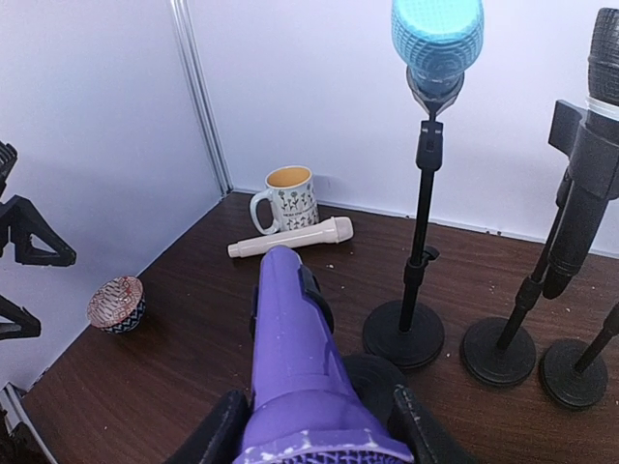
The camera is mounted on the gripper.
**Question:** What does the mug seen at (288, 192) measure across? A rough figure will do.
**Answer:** 119 mm

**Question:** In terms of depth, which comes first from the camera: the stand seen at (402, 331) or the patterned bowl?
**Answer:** The stand

